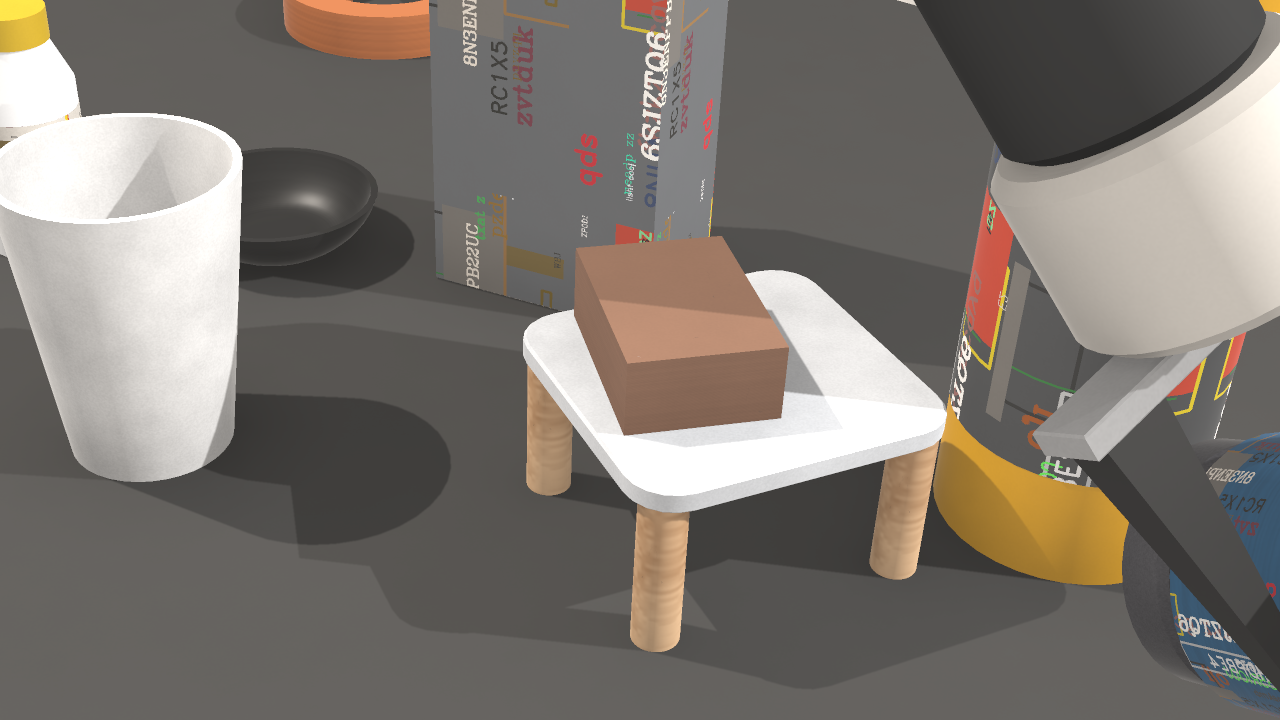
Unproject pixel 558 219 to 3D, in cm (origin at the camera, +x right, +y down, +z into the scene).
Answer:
(-3.2, -5.6, 64.1)

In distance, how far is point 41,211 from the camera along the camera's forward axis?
0.547 m

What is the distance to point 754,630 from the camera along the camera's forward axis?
20.01 inches

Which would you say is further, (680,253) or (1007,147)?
(680,253)

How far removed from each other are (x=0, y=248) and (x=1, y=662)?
10.01 inches

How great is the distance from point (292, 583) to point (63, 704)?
7.9 cm

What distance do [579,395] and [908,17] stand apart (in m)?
0.541

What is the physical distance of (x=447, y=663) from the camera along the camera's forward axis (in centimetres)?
49.0

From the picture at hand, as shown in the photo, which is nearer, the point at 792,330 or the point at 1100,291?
the point at 1100,291

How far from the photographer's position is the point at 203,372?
0.543 metres

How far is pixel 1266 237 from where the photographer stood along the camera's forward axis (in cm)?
28.0

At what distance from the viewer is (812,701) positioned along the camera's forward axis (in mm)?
483

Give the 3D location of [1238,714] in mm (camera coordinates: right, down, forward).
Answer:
(180, 107, 487)

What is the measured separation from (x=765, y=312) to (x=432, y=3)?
205mm

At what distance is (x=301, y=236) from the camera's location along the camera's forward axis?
657 millimetres

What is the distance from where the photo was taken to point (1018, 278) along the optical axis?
0.494m

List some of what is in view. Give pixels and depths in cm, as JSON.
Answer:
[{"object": "cup", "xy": [130, 283], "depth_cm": 50.5}, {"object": "block", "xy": [678, 335], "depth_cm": 48.6}]
